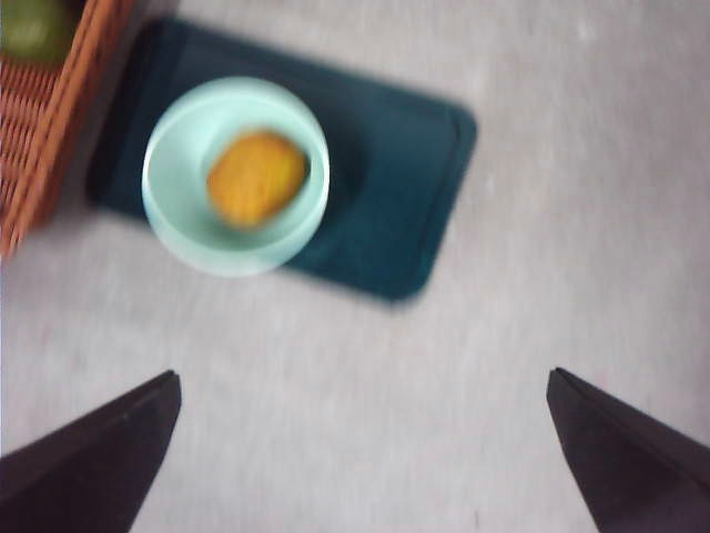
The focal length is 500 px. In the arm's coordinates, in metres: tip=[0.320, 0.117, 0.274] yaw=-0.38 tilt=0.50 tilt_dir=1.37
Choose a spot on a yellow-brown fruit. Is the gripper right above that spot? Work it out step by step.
Yellow-brown fruit: pixel (33, 30)
Going straight down, the gripper lands at: (394, 345)
Error right in the picture ≈ -0.237 m
Error up in the picture ≈ 0.206 m
Picture right, in the arm's axes = (cos(yaw), sin(yaw)) = (cos(-0.38), sin(-0.38)) = (0.929, -0.371)
Picture up, in the arm's axes = (-sin(yaw), cos(yaw)) = (0.371, 0.929)
Move = error right × picture right + error up × picture up = -0.237 × (0.929, -0.371) + 0.206 × (0.371, 0.929) = (-0.144, 0.279) m
New position = tip + move = (0.320, 0.117) + (-0.144, 0.279) = (0.176, 0.396) m
Distance to move = √((-0.144)² + 0.279²) = 0.314 m
Lined up (within 0.02 m)? 0.314 ≥ 0.02, so no
